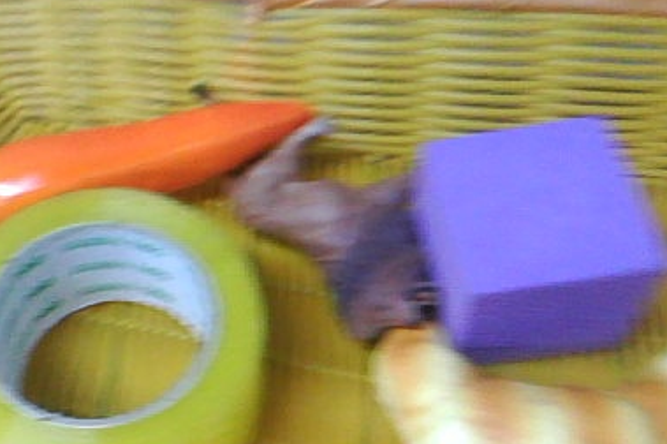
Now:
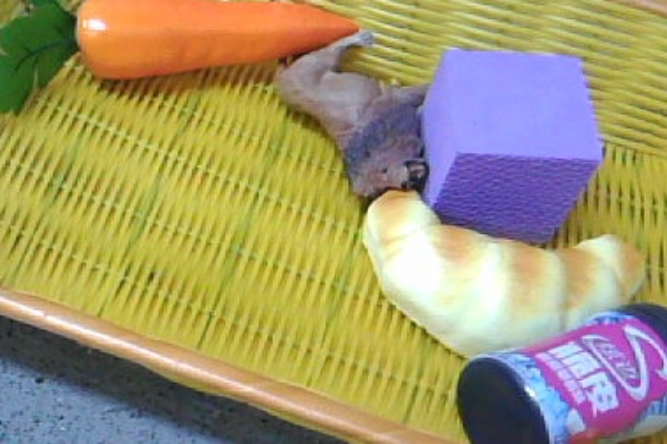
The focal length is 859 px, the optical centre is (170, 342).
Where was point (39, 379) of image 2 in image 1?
out of view
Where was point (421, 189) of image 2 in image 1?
[437, 319]
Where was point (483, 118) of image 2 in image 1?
[498, 235]
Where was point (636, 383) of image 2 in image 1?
out of view
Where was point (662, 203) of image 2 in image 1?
out of view
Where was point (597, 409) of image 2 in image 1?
out of view
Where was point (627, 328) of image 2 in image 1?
out of view
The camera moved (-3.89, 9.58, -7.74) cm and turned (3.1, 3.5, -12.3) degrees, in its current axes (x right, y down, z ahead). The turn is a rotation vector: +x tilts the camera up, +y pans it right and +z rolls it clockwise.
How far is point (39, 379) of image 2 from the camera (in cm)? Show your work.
Same point in image 1: out of view, so can't triangulate
Depth ~ 35.3 cm
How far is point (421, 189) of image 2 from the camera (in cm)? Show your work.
Same point in image 1: (437, 319)
Lens distortion: small
Without the rotation = (437, 319) rotated by (-3.1, -3.5, 12.3) degrees = (375, 416)
Shift in y = 416 - 189 = 227 px
Pixels from centre = 416 - 342 = 74 px
Depth = (focal length * move down - pixels from centre * move ahead) / shift = (859 * 9.58 - 74 * (-7.74)) / 227 = (8229.22 - (-572.76)) / 227 = 8801.98 / 227 = 38.8 cm
